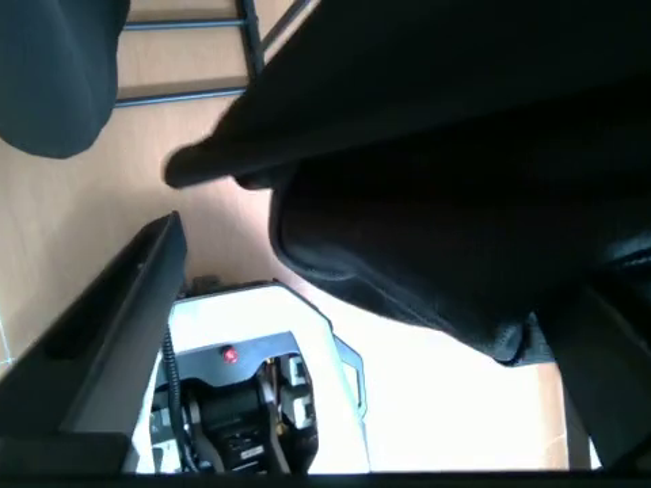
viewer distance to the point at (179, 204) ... 106.7 cm.
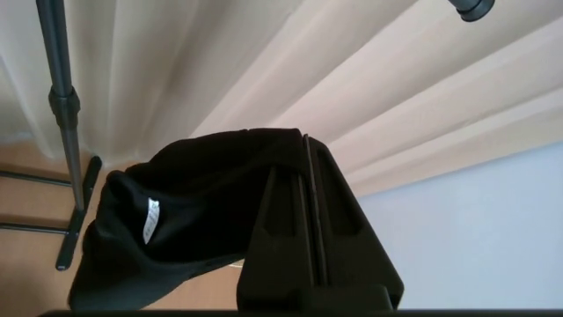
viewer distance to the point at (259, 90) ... 69.0 cm.
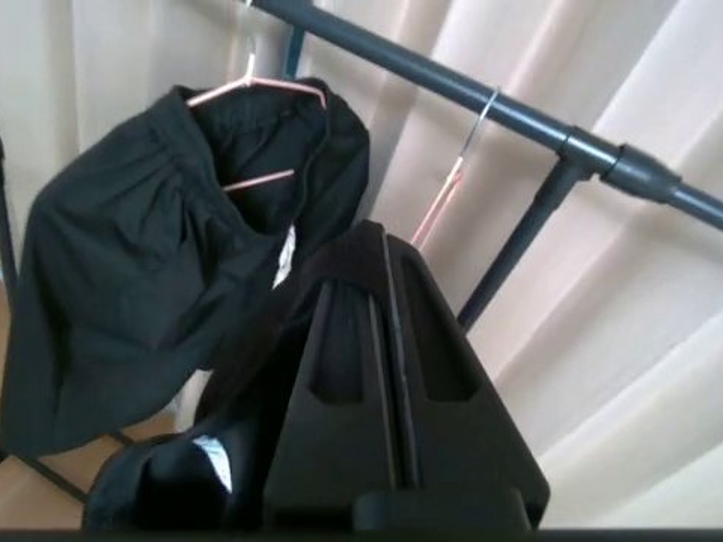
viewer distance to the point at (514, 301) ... 74.6 cm.
